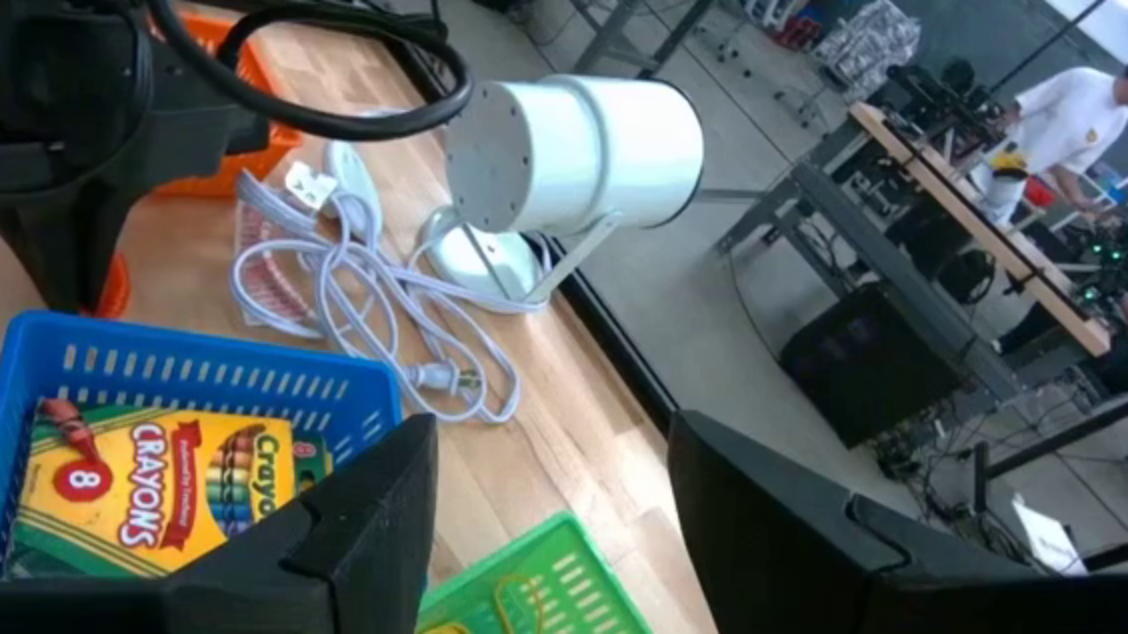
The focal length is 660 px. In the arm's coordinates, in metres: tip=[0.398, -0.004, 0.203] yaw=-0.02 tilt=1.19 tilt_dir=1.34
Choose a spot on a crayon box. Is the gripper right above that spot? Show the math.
Crayon box: pixel (141, 485)
Spot straight below the gripper: below the picture
Error right in the picture ≈ -0.073 m
Error up in the picture ≈ 0.068 m
Picture right, in the arm's axes = (cos(yaw), sin(yaw)) = (cos(-0.02), sin(-0.02)) = (1.000, -0.020)
Picture up, in the arm's axes = (-sin(yaw), cos(yaw)) = (0.020, 1.000)
Move = error right × picture right + error up × picture up = -0.073 × (1.000, -0.020) + 0.068 × (0.020, 1.000) = (-0.072, 0.069) m
New position = tip + move = (0.398, -0.004) + (-0.072, 0.069) = (0.326, 0.065) m
Distance to move = √((-0.072)² + 0.069²) = 0.100 m
Lined up (within 0.02 m)? 0.100 ≥ 0.02, so no
